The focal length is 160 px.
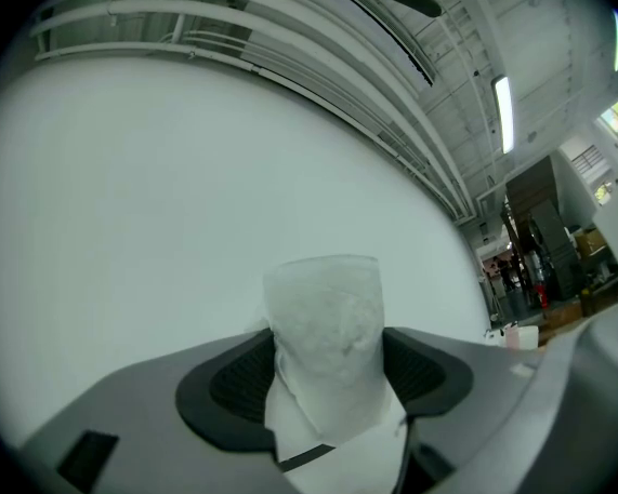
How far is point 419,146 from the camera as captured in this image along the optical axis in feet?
4.110

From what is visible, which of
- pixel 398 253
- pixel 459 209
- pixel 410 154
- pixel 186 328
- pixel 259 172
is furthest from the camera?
pixel 459 209

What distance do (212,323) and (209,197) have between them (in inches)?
10.24

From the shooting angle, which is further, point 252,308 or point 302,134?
point 302,134

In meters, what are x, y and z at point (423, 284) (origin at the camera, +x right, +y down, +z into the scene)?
(0.578, 0.193, 0.701)

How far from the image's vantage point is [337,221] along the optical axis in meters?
0.525

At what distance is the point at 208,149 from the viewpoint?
1.241 ft

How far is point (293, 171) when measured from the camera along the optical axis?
1.710 ft

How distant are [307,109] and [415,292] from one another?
4.092ft

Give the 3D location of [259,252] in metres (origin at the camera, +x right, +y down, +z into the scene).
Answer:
(-0.105, 0.011, 0.339)

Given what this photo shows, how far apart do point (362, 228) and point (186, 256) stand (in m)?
0.536

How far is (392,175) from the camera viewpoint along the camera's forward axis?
3.963 ft

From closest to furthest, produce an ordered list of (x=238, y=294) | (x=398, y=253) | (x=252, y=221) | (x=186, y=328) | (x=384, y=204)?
(x=186, y=328), (x=238, y=294), (x=252, y=221), (x=398, y=253), (x=384, y=204)

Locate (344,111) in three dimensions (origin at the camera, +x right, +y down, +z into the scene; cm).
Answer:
(26.4, -108.3, 106.6)

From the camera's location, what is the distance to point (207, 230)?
0.980 ft

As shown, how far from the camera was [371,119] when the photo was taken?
1.125 m

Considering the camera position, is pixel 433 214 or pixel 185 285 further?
pixel 433 214

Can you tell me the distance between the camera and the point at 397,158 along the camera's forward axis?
134.3cm

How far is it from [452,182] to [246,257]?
2.811m

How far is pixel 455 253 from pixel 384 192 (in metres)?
1.509

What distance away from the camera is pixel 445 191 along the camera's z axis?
1982 millimetres

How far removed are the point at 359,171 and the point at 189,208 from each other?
2.729 ft

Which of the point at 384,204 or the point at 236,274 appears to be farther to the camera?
the point at 384,204
